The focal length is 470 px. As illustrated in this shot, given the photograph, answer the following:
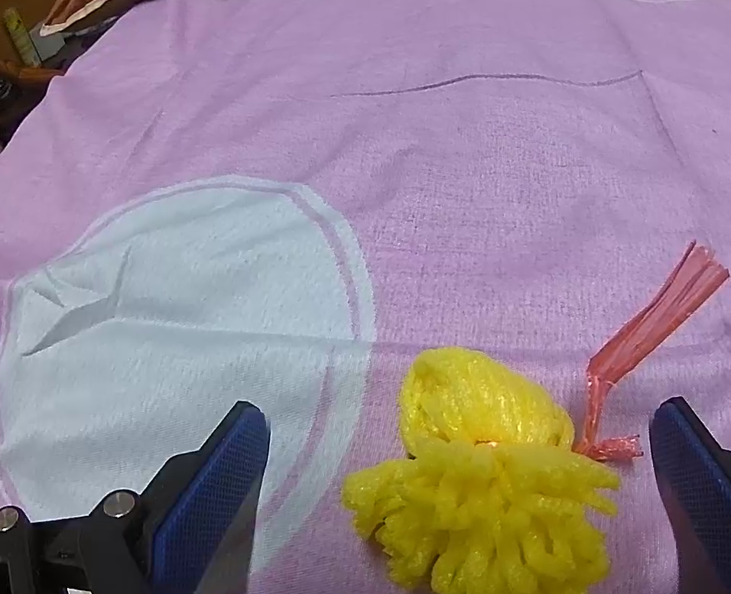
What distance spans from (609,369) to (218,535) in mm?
100

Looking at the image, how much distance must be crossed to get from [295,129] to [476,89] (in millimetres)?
79

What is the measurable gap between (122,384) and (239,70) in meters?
0.174

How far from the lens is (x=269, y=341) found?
13.5cm

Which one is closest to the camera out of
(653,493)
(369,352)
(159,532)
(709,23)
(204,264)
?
(159,532)

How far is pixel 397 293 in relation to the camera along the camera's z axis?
137mm

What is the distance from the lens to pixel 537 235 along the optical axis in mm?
139

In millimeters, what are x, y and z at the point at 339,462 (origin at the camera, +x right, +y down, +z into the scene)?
(-8, 41, 113)

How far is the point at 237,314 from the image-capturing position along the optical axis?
0.466 feet

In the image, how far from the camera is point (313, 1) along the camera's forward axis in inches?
10.52

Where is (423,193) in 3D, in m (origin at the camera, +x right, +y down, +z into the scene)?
(0.019, -0.035, 0.156)

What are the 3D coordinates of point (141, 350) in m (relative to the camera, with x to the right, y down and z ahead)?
(-0.073, 0.018, 0.141)

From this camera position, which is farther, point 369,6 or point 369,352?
point 369,6

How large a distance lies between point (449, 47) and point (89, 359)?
0.208 meters

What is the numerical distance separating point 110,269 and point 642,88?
0.238m

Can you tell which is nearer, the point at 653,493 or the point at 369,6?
the point at 653,493

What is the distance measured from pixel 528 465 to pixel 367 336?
2.49 inches

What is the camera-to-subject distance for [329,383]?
0.125 meters

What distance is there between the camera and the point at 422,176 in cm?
16.0

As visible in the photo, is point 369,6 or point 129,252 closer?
point 129,252

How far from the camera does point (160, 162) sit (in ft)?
0.633

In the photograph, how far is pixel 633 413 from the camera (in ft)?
0.342

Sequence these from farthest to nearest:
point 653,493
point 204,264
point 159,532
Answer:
point 204,264 > point 653,493 > point 159,532
